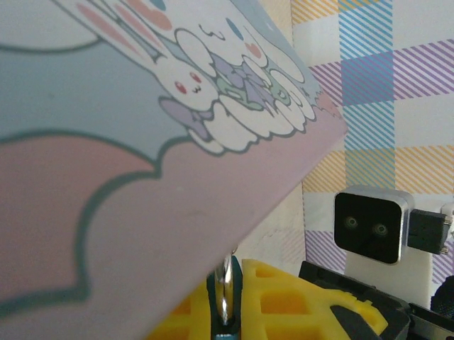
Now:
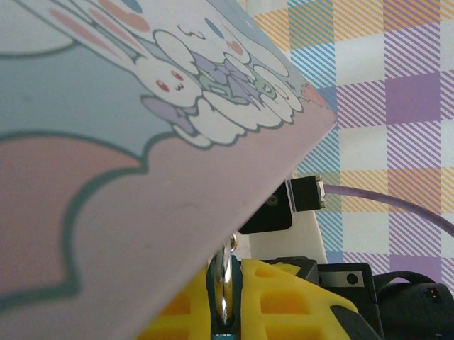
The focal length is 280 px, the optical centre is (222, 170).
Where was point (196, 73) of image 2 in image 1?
moved
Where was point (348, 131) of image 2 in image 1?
[406, 102]
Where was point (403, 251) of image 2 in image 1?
out of view
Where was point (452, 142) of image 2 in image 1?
out of view
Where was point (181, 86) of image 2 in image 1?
moved
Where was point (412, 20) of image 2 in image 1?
out of view
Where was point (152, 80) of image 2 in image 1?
moved
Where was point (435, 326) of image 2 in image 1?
out of view
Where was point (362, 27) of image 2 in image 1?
out of view
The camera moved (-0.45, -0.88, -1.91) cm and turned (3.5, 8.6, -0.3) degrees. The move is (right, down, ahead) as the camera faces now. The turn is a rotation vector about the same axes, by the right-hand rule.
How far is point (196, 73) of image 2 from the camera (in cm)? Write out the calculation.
Match in image 1: it moved, so can't triangulate
Estimated depth ≈ 7.5 cm
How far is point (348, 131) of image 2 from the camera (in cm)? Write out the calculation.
Match in image 1: (406, 102)
Lens distortion: small
With the camera's turn undone = (406, 102) rotated by (-3.5, -8.6, 0.3) degrees = (349, 125)
Shift in y = 125 - 131 = -6 px, too small to triangulate
Estimated depth ≈ 56.8 cm
